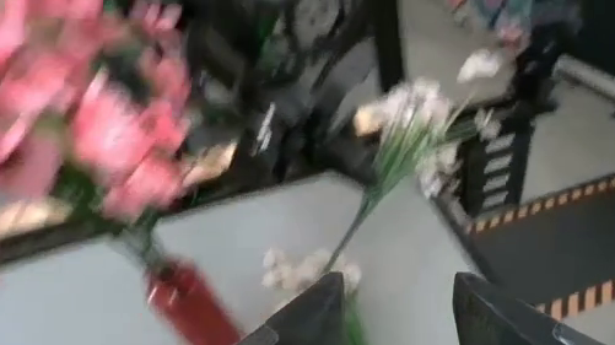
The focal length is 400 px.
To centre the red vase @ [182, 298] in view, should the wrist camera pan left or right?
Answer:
left
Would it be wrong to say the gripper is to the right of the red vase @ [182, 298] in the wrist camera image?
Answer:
no
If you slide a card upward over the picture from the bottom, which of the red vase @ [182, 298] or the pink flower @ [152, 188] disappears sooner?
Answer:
the red vase
